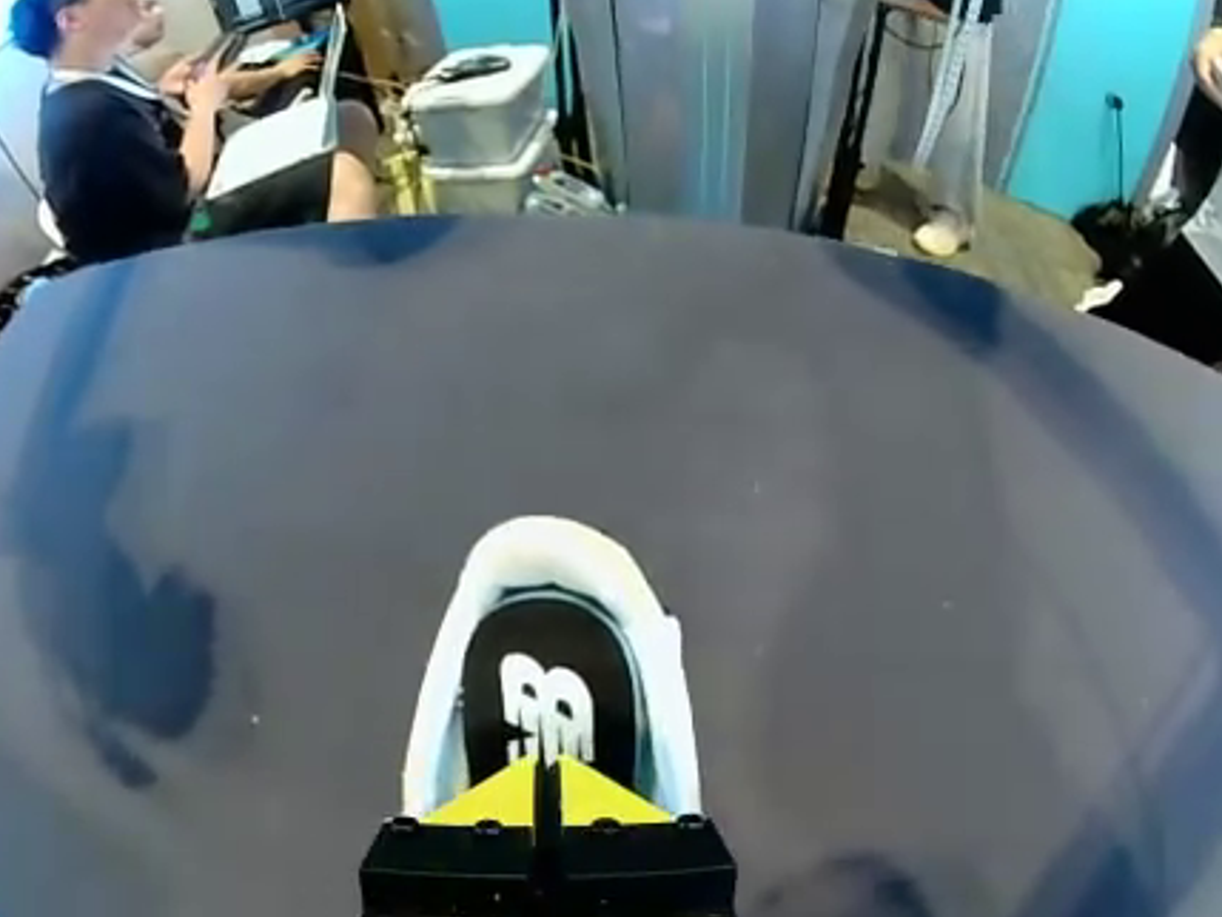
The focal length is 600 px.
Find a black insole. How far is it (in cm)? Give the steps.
Position in the image: (545, 673)
Edges: (462, 689), (636, 689)
Size in pixels = 636 - 462 = 174 px
Physical size ≈ 5.6 cm
Distance = focal length · physical size / size in pixels = 600 · 5.6 / 174 = 19.3 cm
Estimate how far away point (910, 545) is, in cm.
27.3
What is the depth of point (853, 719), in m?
0.240
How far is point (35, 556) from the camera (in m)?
0.346
